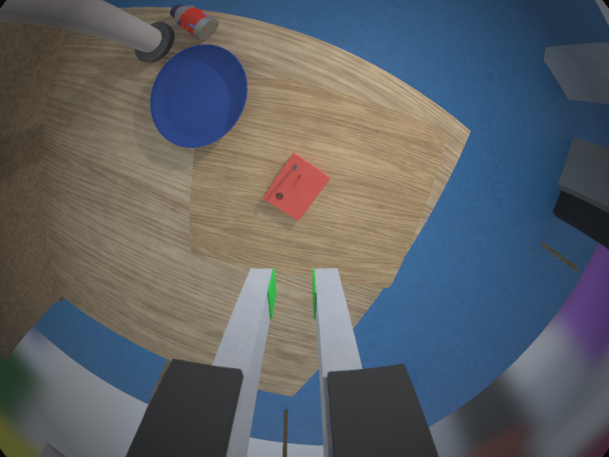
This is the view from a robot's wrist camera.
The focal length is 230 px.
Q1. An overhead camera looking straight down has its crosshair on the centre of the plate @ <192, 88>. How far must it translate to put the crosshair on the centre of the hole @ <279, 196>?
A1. about 0.246 meters

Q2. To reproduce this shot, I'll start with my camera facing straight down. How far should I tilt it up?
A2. about 24 deg

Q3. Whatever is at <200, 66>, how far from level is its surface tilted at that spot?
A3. about 0 deg

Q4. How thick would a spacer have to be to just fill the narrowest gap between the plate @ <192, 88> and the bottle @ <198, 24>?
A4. about 0.013 meters

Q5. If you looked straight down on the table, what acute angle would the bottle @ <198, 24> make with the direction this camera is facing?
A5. about 45 deg

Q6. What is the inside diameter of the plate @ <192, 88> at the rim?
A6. about 0.191 meters

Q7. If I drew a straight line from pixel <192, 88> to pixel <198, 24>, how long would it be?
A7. about 0.124 meters

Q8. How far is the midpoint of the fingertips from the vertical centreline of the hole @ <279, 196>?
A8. about 0.058 meters

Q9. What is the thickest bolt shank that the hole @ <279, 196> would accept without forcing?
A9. about 0.015 meters

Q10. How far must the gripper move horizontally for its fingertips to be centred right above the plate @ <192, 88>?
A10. about 0.237 meters

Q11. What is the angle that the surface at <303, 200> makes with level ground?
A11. about 0 deg

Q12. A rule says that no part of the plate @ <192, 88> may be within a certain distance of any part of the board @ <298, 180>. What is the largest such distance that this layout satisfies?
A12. about 0.113 meters

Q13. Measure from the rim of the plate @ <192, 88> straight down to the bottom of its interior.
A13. about 0.020 meters

